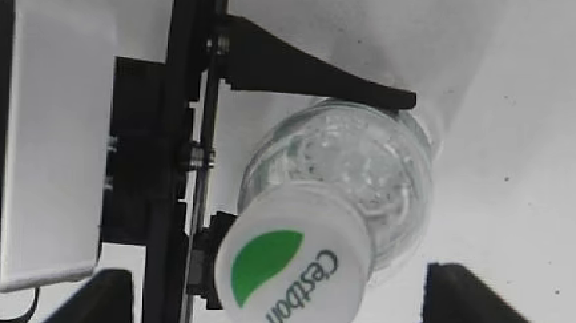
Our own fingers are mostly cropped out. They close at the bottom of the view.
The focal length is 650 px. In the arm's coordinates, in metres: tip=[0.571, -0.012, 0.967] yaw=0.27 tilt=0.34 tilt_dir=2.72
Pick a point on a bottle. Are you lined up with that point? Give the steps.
Bottle: pixel (334, 196)
Where the gripper would land: (293, 294)
Offset right in the picture ≈ 0.005 m
Offset up in the picture ≈ 0.017 m
Picture right, in the arm's axes = (cos(yaw), sin(yaw)) = (cos(0.27), sin(0.27)) = (0.964, 0.267)
Picture up, in the arm's axes = (-sin(yaw), cos(yaw)) = (-0.267, 0.964)
Move = offset right * picture right + offset up * picture up = 0.005 * (0.964, 0.267) + 0.017 * (-0.267, 0.964) = (0.000, 0.018) m
Goal = tip + move = (0.571, -0.012) + (0.000, 0.018) = (0.571, 0.006) m
Distance to move = sqrt(0.000^2 + 0.018^2) = 0.018 m
Lined up (within 0.02 m)? 0.018 < 0.02, so yes
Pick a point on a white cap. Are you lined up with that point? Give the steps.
White cap: pixel (293, 263)
Where the gripper would land: (293, 294)
Offset right in the picture ≈ 0.000 m
Offset up in the picture ≈ 0.006 m
Picture right, in the arm's axes = (cos(yaw), sin(yaw)) = (cos(0.27), sin(0.27)) = (0.964, 0.267)
Picture up, in the arm's axes = (-sin(yaw), cos(yaw)) = (-0.267, 0.964)
Move = offset right * picture right + offset up * picture up = 0.000 * (0.964, 0.267) + 0.006 * (-0.267, 0.964) = (-0.002, 0.006) m
Goal = tip + move = (0.571, -0.012) + (-0.002, 0.006) = (0.569, -0.006) m
Distance to move = sqrt((-0.002)^2 + 0.006^2) = 0.006 m
Lined up (within 0.02 m)? 0.006 < 0.02, so yes
